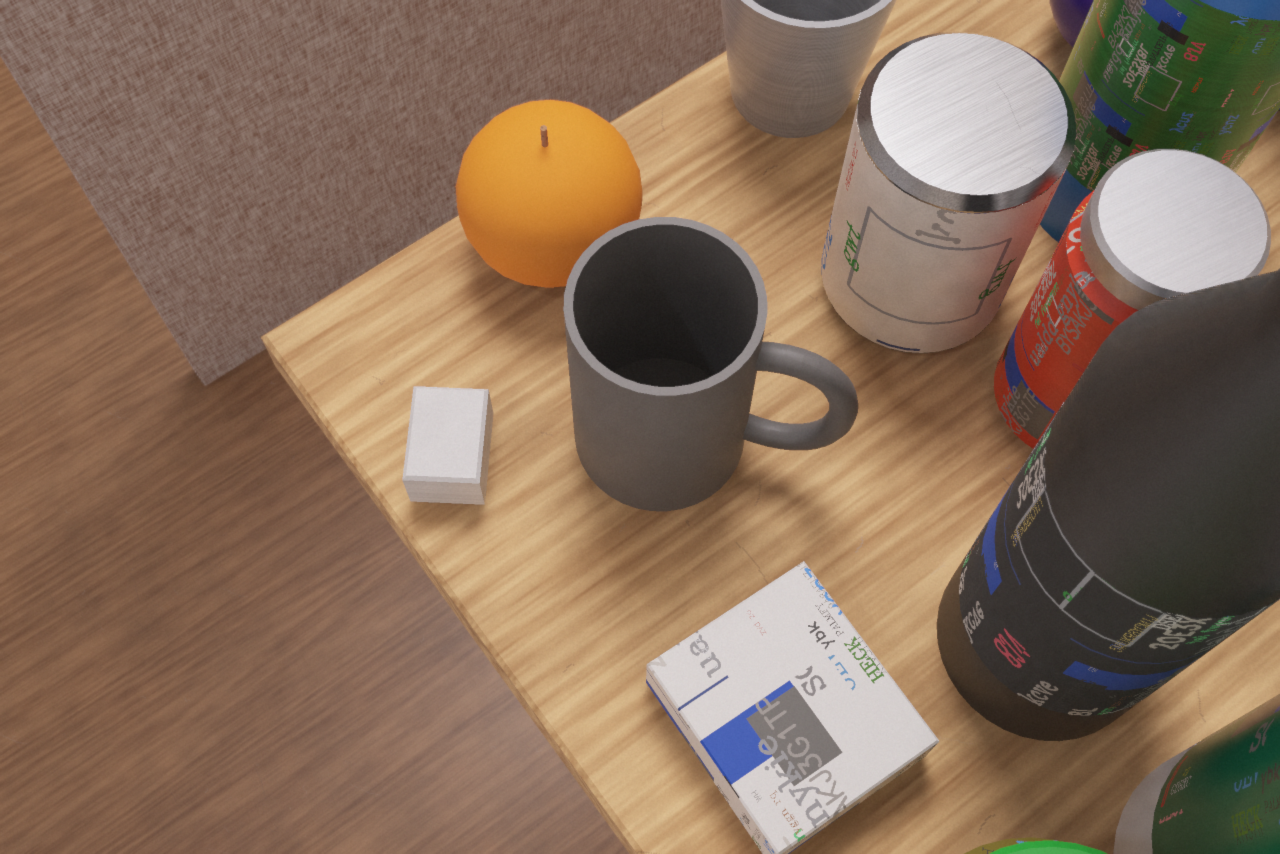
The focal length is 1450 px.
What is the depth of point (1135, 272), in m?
0.44
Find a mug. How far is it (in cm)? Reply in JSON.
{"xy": [675, 335], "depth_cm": 54.8}
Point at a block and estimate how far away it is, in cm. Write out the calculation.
Location: (448, 445)
Opposite edges: (442, 502), (453, 388)
Span in pixels = sqrt((453 - 442)^2 + (502 - 388)^2) = 115 px
Real span: about 4.2 cm
Depth = focal length * real span / span in pixels = 1450 * 4.2 / 115 = 53.0 cm
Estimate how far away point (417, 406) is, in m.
0.54
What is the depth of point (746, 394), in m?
0.49
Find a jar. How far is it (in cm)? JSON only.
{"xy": [1125, 268], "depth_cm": 44.2}
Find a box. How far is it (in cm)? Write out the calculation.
Location: (789, 711)
Opposite edges: (725, 613), (856, 805)
Span in pixels = sqrt((856 - 725)^2 + (805 - 613)^2) = 232 px
Real span: about 7.7 cm
Depth = focal length * real span / span in pixels = 1450 * 7.7 / 232 = 48.1 cm
